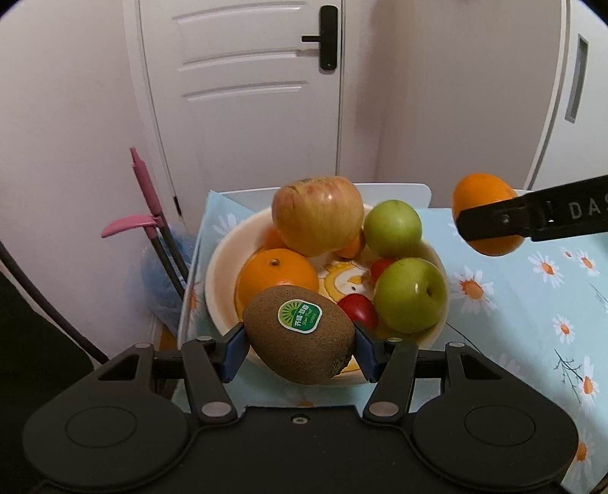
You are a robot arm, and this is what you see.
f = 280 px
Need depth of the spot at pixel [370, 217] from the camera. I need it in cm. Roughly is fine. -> About 23 cm from the camera.
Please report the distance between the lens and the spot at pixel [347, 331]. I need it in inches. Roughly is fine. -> That's 5 in.
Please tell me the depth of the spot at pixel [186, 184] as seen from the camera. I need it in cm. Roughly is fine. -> It's roughly 119 cm from the lens.
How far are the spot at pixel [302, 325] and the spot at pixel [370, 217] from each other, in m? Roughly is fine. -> Roughly 0.14 m.
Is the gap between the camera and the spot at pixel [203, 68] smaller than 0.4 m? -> No.
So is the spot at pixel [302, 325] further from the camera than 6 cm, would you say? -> Yes.
